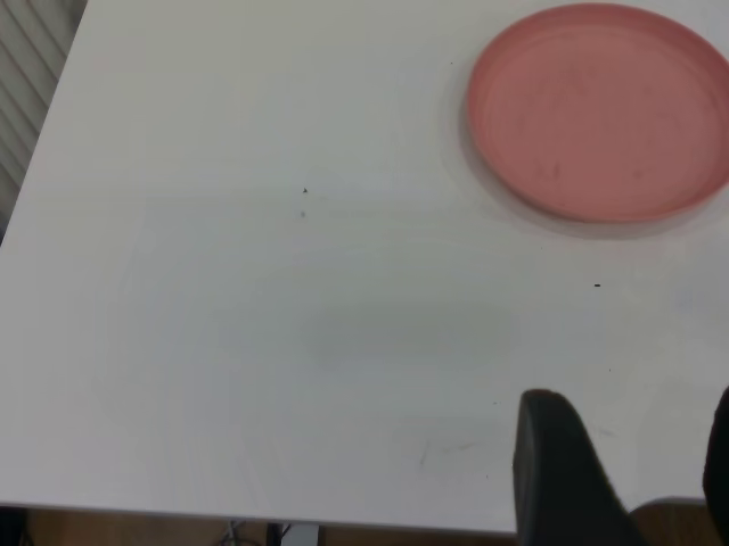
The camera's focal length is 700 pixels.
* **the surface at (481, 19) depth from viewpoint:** 570mm.
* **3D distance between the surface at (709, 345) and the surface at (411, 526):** 218mm.
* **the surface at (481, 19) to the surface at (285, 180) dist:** 214mm.
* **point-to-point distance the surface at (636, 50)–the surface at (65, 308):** 462mm.
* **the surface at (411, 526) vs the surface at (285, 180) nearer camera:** The surface at (411, 526).
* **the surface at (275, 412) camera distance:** 436mm.
